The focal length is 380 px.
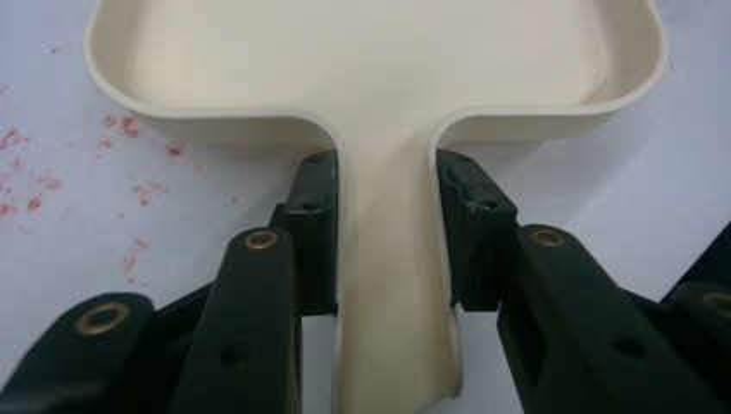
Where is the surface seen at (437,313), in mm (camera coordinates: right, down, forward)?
(17, 25, 88)

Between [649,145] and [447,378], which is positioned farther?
[649,145]

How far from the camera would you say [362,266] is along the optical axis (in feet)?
0.314

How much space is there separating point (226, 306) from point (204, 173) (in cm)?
9.9

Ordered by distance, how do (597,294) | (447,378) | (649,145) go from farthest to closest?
1. (649,145)
2. (447,378)
3. (597,294)

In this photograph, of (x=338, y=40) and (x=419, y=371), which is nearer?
(x=419, y=371)

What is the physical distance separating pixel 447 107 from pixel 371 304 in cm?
6.6

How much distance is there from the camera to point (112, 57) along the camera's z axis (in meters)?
0.106

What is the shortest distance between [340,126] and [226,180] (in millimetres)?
50

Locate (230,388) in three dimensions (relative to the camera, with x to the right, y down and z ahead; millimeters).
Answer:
(-14, 19, 39)

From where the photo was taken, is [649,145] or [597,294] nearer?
[597,294]

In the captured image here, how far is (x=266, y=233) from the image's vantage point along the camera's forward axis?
2.51 inches

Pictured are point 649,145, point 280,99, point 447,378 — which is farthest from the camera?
point 649,145

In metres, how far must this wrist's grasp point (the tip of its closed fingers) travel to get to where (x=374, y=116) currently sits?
0.025

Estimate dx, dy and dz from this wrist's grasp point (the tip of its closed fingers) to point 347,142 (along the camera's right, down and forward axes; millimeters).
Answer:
(-10, -15, 4)

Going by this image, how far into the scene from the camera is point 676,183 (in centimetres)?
13.9

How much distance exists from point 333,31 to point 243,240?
98mm

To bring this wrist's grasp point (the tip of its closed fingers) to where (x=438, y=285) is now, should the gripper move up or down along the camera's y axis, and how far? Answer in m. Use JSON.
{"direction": "down", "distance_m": 0.023}

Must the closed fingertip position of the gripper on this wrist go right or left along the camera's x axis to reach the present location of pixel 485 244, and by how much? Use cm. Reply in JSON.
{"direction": "right", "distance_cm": 1.8}

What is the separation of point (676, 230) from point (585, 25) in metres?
0.082

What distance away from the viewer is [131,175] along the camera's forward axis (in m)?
0.136

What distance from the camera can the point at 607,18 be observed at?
0.405ft

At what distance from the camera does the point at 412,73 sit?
0.409 ft

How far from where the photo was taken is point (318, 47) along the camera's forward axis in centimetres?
12.9

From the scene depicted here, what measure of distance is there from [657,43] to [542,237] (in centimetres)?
7.8

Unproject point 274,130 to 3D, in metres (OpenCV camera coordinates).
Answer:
(-0.025, -0.021, 0.102)

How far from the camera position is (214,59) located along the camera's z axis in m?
0.123
